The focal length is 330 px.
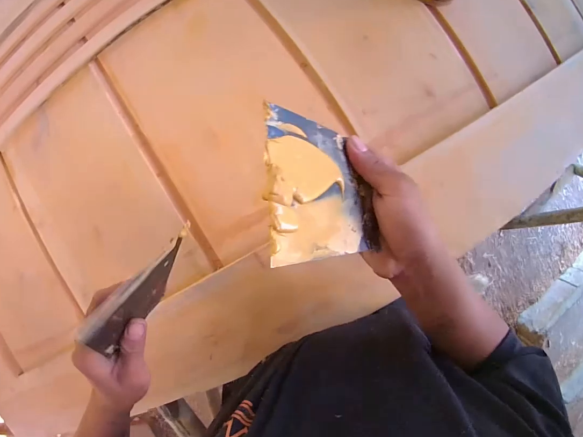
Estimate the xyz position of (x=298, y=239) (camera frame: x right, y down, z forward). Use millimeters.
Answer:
(4, 13, 215)

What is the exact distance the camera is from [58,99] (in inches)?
13.89

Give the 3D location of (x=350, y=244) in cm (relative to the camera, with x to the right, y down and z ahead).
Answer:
(4.4, 1.8, 24.0)

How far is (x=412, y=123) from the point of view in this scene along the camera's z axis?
0.377m

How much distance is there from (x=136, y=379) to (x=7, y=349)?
1.287 feet

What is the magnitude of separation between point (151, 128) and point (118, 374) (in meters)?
0.286

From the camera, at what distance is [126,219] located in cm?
37.7

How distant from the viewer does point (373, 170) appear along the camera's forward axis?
24.6cm

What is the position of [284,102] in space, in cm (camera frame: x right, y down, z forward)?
(-0.4, -13.7, 37.5)

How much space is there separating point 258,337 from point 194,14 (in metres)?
0.415

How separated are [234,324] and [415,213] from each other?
0.817ft

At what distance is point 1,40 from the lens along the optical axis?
322 millimetres

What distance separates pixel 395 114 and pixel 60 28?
47.7 centimetres

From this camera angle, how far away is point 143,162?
372 mm

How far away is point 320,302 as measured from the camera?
0.372 m

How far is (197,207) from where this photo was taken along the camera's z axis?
382 millimetres

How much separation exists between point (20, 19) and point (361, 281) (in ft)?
2.075

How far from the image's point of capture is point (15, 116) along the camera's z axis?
347mm
